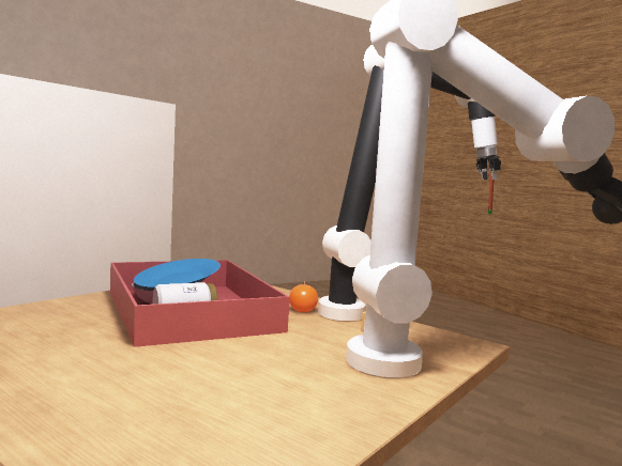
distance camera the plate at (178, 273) 123 cm
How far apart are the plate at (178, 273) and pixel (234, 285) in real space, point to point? 15 cm
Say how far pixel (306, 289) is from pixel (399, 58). 57 cm
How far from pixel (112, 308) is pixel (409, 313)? 66 cm
